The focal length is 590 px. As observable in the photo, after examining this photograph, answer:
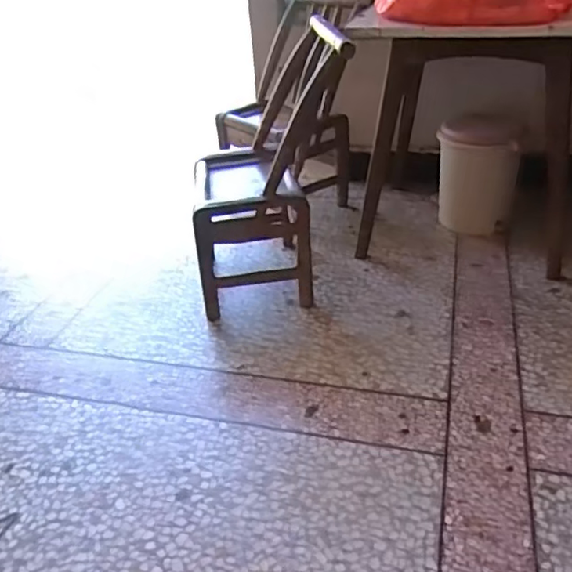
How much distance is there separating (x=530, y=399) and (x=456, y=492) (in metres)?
0.302

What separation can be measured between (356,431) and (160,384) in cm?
44.2

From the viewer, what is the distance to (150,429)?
117.0 centimetres

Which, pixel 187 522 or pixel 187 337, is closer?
pixel 187 522

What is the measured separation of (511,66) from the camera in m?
1.895

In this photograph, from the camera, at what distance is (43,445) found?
1.151 m

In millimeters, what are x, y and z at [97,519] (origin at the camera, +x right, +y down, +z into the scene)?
(-321, 398, 989)

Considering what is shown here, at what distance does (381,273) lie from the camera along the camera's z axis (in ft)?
5.430

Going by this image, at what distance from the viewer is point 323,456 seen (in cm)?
108.3

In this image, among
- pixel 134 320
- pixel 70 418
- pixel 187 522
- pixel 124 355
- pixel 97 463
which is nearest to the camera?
pixel 187 522

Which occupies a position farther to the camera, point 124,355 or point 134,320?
point 134,320

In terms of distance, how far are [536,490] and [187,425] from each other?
0.653m

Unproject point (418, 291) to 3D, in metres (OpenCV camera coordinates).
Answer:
(0.350, 0.014, 1.551)

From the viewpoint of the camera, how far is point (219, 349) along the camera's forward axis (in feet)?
4.509

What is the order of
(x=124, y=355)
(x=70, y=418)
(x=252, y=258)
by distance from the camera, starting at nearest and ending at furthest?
(x=70, y=418) → (x=124, y=355) → (x=252, y=258)

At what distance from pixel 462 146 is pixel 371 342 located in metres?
0.760

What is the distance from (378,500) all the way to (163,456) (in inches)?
16.05

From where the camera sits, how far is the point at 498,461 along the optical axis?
105.1 cm

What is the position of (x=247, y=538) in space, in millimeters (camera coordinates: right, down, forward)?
(-63, 409, 940)

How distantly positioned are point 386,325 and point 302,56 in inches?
29.21

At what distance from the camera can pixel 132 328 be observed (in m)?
1.486

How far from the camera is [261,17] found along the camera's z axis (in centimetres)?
237.1

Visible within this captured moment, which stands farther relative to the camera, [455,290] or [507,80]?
[507,80]
